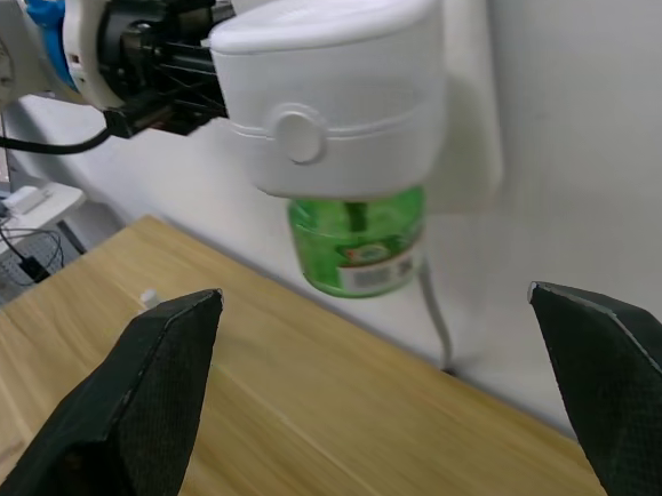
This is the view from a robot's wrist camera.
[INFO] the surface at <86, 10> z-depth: 18.7 centimetres.
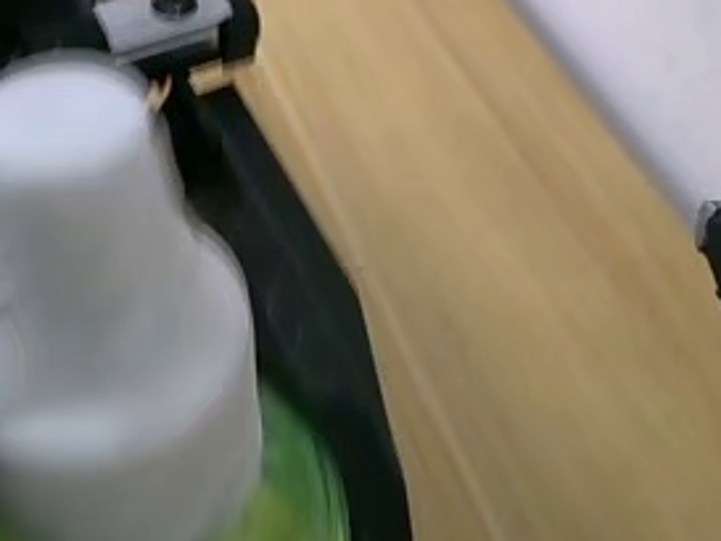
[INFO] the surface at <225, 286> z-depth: 8.2 centimetres.
